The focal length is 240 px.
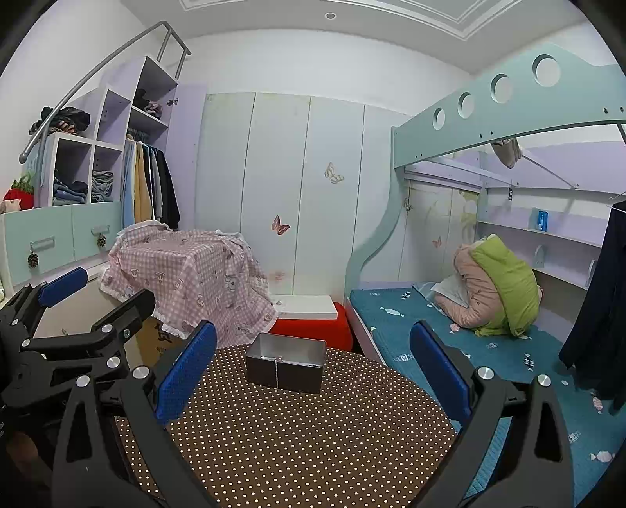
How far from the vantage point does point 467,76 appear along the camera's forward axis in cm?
150.1

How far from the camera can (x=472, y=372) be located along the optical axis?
0.233ft

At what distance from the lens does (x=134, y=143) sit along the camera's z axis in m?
0.945

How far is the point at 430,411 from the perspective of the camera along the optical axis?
33.4 centimetres

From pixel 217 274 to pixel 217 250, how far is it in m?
0.122

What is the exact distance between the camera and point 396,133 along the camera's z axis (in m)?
1.496

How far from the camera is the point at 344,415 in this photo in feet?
1.129

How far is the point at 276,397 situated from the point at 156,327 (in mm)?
919

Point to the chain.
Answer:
(277,373)

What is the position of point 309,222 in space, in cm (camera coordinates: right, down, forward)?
(-2.4, -22.0, 165.9)

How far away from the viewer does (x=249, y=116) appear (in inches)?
57.41

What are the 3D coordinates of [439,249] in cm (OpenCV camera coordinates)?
(102.9, -4.2, 176.6)

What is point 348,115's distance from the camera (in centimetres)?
152.1

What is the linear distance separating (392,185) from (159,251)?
151.6 cm

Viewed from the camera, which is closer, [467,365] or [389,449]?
[467,365]

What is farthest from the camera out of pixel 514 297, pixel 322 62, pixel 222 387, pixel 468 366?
pixel 322 62

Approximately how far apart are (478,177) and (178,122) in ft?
7.922

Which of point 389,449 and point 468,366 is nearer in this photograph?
point 468,366
